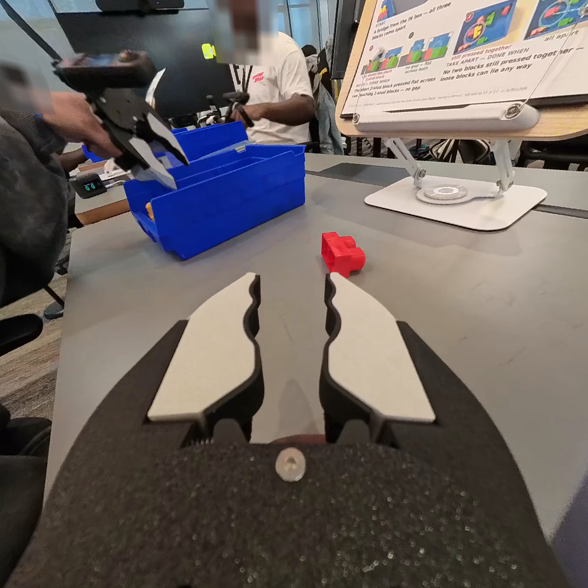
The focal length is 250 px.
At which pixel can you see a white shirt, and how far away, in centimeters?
[277,95], 118.0 centimeters

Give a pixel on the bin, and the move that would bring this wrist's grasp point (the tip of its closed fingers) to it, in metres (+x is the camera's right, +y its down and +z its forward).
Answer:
(222, 203), offset (-0.112, -0.133, 0.247)

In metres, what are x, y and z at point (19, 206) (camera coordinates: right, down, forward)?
(-0.386, -0.123, 0.347)

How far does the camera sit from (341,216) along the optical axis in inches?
16.87

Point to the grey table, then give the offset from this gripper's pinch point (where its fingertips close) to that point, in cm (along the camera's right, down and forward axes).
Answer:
[445, 318], offset (13.7, 3.2, 7.9)

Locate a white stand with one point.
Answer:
(455, 200)

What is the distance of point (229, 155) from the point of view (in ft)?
1.83

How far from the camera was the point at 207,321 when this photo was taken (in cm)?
9.2

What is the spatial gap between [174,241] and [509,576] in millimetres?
411

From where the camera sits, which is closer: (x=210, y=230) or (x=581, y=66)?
(x=581, y=66)

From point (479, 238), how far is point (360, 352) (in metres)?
0.33

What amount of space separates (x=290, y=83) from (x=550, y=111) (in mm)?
1237

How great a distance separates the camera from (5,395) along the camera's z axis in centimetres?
119.4

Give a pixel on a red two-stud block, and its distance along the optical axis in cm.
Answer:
(342, 253), 27.5 cm

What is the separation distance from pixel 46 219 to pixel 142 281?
0.590 feet

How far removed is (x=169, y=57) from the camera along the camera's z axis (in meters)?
2.98

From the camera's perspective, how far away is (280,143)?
4.288ft

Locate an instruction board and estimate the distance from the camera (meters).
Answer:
[461,63], 0.268 meters

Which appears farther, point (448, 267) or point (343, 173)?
point (343, 173)

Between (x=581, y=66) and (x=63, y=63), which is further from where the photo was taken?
(x=63, y=63)

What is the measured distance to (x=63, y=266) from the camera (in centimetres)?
219.5

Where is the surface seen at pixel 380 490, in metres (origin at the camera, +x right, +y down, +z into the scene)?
(0.016, 0.036, 0.046)

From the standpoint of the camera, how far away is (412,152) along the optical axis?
3.05 m
